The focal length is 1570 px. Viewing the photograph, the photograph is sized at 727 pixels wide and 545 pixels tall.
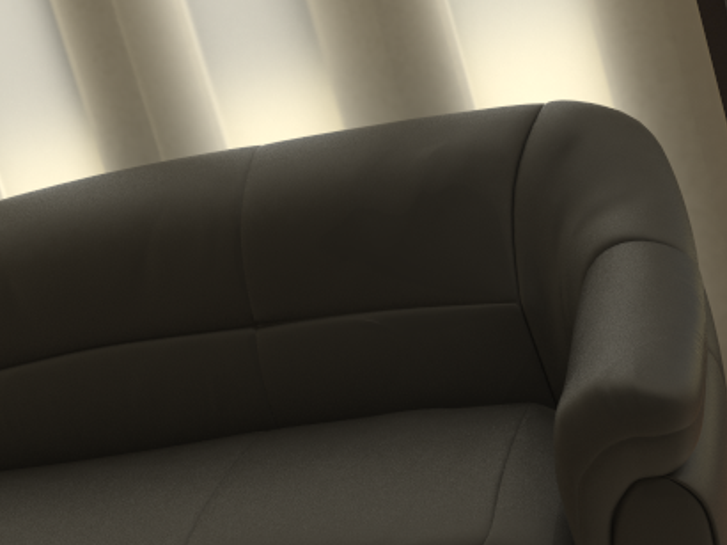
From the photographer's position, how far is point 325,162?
2.97 m

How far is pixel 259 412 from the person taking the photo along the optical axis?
3021mm

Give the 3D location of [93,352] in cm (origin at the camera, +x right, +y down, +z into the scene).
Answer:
(-53, 16, 309)

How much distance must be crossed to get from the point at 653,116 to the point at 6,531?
1.46 meters

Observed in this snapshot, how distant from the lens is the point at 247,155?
3075mm

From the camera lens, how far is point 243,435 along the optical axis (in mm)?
2966

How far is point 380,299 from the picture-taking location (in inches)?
115

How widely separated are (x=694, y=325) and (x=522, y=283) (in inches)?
18.0

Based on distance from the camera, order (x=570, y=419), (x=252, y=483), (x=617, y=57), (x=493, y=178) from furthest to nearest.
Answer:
(x=617, y=57)
(x=493, y=178)
(x=252, y=483)
(x=570, y=419)

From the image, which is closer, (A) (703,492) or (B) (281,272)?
(A) (703,492)

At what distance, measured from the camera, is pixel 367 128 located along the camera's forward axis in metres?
3.02

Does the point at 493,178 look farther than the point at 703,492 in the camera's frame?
Yes

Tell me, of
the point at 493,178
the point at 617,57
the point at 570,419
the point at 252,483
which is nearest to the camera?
the point at 570,419

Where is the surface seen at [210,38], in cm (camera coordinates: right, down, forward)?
(-32, -49, 326)

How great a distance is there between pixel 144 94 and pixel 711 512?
159cm

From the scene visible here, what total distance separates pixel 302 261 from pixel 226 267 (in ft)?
0.50

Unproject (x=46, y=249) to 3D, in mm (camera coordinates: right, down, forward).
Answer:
(-628, -44, 3095)

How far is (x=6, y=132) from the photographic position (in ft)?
11.3

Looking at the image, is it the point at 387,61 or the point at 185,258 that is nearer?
the point at 185,258

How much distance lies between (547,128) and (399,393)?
0.55 meters

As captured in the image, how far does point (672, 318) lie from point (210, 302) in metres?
0.93

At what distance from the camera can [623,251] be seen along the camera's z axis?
2.68 m

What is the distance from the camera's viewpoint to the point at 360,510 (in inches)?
99.1
